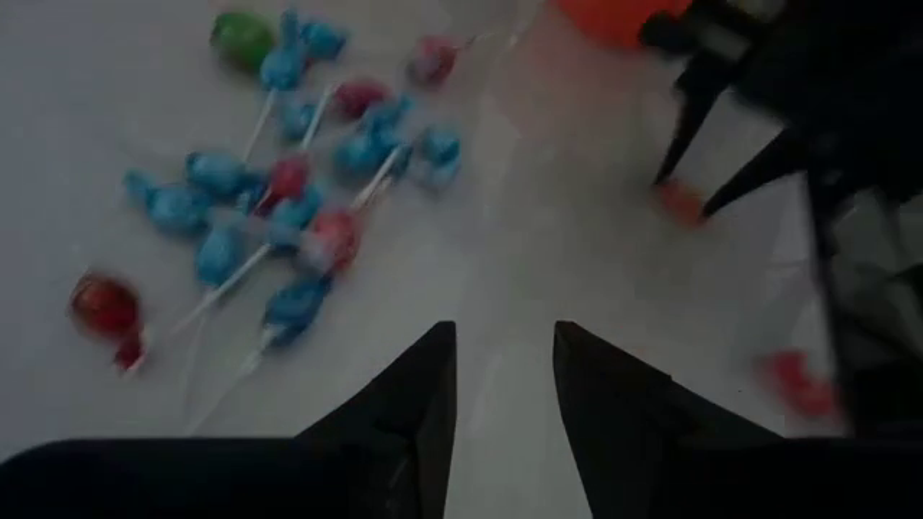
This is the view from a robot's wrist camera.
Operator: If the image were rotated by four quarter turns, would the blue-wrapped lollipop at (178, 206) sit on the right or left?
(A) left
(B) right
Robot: A
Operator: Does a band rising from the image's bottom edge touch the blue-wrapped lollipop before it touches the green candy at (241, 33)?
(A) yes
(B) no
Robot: A
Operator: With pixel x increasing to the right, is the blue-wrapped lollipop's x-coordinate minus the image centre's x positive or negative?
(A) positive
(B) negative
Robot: B
